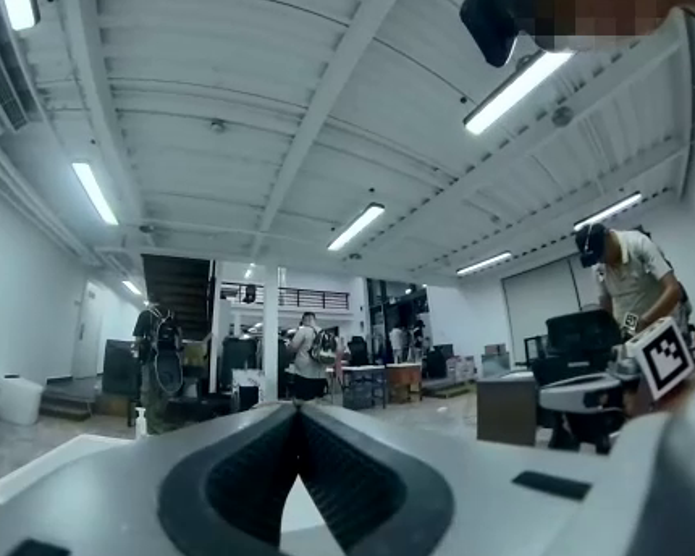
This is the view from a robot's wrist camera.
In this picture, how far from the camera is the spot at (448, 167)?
2.57 meters.
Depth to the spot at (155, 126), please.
1.52 meters.
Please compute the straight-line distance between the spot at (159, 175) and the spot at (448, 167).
3.20 meters.
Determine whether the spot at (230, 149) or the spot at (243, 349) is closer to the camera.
The spot at (230, 149).
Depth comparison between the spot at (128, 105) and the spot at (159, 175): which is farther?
The spot at (159, 175).
